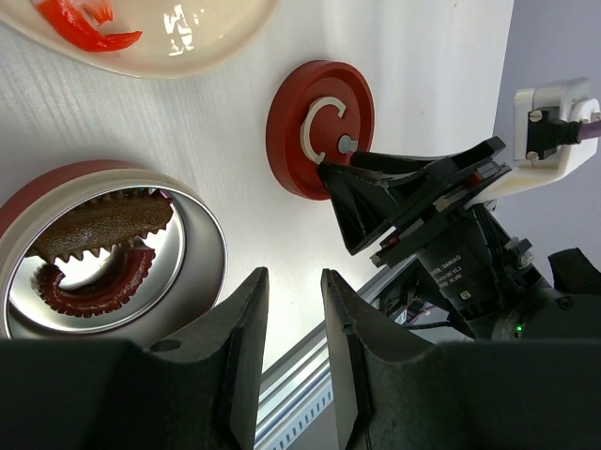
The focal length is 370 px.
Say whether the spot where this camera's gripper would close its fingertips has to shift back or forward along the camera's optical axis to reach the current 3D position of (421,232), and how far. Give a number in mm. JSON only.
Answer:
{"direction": "forward", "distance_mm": 76}

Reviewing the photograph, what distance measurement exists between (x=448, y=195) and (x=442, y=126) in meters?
0.313

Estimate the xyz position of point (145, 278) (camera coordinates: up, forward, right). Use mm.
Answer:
(-33, 236, -102)

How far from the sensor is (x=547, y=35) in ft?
1.845

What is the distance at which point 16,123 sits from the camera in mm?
172

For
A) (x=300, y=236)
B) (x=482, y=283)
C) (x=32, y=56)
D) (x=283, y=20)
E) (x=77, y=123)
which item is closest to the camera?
(x=32, y=56)

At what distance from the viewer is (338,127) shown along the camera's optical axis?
0.312m

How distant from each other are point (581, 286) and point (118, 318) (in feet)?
0.890

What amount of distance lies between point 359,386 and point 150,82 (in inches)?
8.19

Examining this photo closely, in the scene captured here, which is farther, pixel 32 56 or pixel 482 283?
pixel 482 283

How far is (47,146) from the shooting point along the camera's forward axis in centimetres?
18.4

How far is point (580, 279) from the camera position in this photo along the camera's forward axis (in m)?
0.198

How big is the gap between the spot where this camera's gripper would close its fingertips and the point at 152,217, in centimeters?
10.4

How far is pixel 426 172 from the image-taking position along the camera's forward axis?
0.674ft

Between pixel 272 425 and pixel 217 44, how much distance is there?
1.304ft

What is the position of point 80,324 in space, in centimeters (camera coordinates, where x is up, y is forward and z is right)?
(-5.7, 21.5, -13.2)

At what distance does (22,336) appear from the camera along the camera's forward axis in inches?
7.40

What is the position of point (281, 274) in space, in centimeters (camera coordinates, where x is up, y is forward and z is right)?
(-4.3, 34.7, -2.0)

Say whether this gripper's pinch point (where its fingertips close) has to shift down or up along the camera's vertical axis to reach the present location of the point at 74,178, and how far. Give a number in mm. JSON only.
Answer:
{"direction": "up", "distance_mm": 42}

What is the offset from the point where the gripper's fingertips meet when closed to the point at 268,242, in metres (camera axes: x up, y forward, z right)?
(0.007, 0.171, -0.028)

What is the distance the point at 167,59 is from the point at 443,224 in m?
0.182

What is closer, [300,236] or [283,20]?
[283,20]

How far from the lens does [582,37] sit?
53.6 centimetres

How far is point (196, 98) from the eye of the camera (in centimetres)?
23.1

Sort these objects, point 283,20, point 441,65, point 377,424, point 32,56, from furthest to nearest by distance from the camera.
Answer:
1. point 441,65
2. point 283,20
3. point 32,56
4. point 377,424

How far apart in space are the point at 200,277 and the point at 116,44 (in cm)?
13.9

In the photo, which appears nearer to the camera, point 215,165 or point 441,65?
point 215,165
